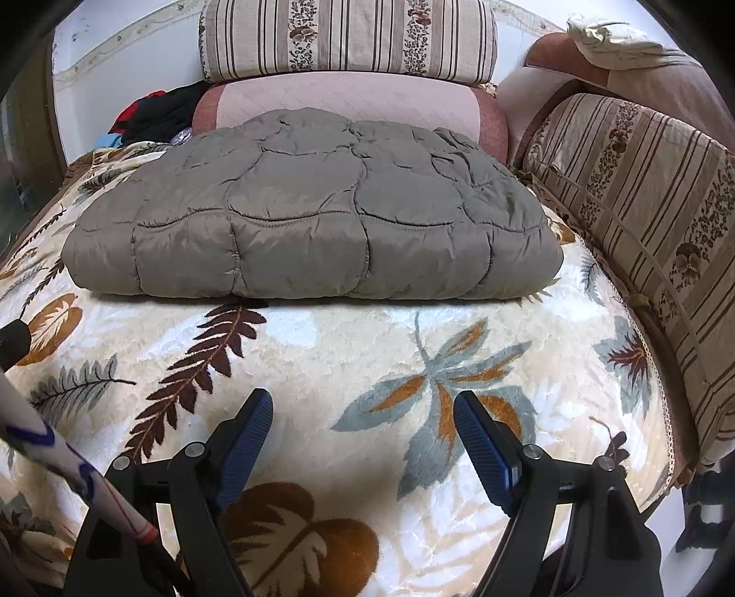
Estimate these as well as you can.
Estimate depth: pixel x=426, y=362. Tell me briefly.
21.9 cm from the camera.
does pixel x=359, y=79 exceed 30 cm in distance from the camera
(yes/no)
yes
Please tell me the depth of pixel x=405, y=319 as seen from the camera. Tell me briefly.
It's 24.9 cm away.
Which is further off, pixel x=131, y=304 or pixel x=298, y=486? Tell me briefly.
The farther one is pixel x=131, y=304.
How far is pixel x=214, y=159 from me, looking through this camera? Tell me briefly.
Looks like 21.7 cm.
